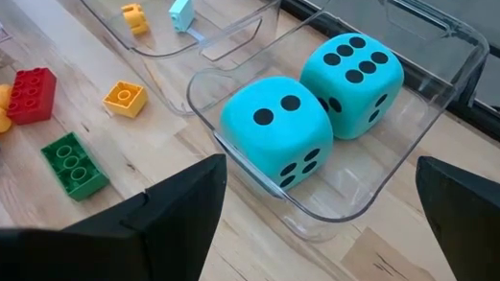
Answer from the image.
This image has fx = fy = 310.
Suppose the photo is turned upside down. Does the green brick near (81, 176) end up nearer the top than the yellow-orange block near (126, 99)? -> yes
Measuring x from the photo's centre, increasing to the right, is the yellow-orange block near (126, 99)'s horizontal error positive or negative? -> negative
